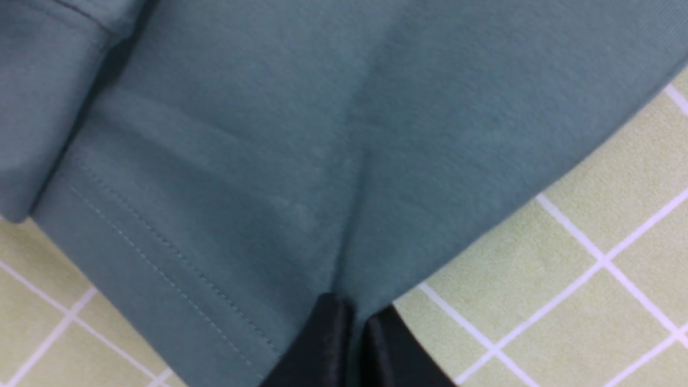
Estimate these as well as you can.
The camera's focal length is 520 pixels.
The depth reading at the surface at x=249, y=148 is 17 cm.
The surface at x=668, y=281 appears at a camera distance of 19 cm.
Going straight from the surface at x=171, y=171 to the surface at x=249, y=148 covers 3 cm.
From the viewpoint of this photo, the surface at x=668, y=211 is 18 cm away.
